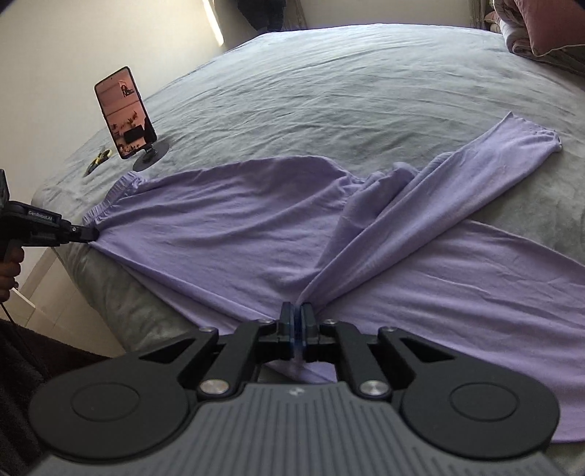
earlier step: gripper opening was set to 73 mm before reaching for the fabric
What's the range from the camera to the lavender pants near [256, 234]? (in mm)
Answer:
221
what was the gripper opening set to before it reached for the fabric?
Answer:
it was set to 73 mm.
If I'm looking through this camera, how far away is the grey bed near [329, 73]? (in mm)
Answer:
506
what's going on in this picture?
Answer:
two black grippers are working with a piece of lavender clothing spread out on a grey-covered bed, with a phone propped up near the edge.
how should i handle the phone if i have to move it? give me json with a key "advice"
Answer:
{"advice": "hold it gently by its edges, keep pressure off the screen, and set it down somewhere it won't tip over"}
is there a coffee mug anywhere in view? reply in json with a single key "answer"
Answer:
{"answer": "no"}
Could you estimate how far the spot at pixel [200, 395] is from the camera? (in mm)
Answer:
53
